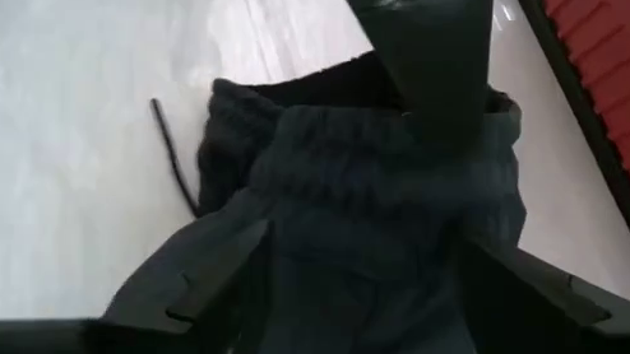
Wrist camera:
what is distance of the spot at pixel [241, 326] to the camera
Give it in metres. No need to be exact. 0.08
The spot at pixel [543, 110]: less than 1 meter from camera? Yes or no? yes
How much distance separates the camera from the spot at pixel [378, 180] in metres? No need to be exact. 0.12
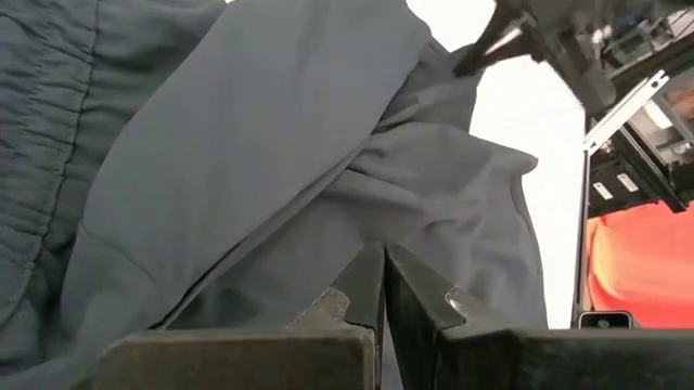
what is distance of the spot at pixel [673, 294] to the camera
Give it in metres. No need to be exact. 1.88
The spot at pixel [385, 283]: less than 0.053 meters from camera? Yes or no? no
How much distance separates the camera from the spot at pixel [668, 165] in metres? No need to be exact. 0.65
